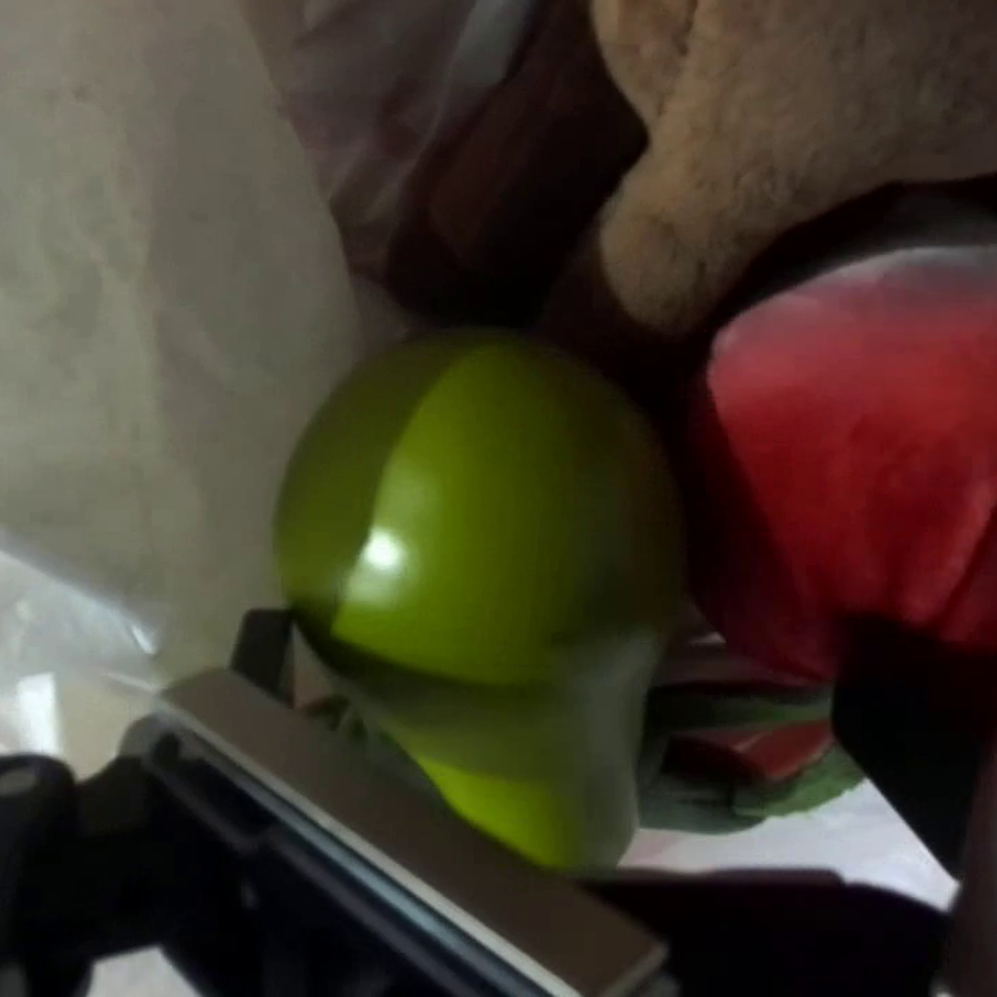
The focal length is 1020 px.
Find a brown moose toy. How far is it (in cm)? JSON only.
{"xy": [816, 123], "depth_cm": 12.4}
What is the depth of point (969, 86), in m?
0.119
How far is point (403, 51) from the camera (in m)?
0.172
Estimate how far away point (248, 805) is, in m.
0.100
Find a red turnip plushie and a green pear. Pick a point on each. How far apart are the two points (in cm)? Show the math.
Red turnip plushie: pixel (954, 442), depth: about 12.6 cm
Green pear: pixel (477, 511), depth: about 13.0 cm
Difference in the image plane: about 5.9 cm
Depth difference = 13.0 - 12.6 = 0.4 cm
Distance = sqrt(difference in the image plane^2 + depth difference^2) = sqrt(5.9^2 + 0.4^2) = 5.9 cm
